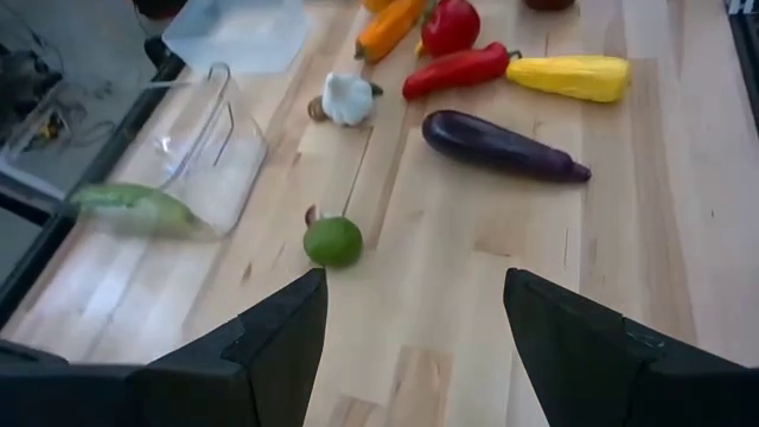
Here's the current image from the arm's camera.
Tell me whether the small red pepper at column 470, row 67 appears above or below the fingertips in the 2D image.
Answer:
Above.
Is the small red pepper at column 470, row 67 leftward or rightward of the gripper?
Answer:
Right.
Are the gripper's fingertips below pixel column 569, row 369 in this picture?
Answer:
No.
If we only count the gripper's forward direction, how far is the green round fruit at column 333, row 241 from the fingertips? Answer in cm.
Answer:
21.4 cm.
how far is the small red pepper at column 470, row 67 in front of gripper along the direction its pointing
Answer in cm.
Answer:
35.9 cm.
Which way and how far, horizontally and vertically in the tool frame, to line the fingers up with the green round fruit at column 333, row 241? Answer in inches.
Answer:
Left: 2.1 in / down: 3.2 in.
